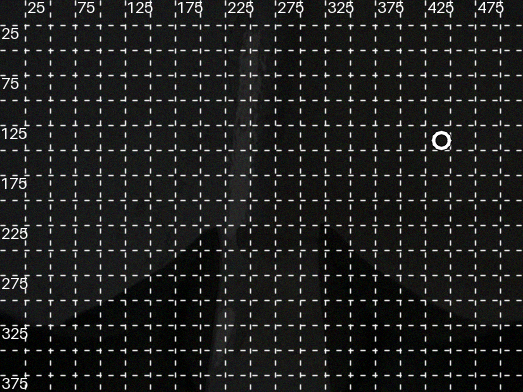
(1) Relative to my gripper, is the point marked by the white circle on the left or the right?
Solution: Right
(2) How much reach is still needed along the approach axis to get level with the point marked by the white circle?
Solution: 4.0cm
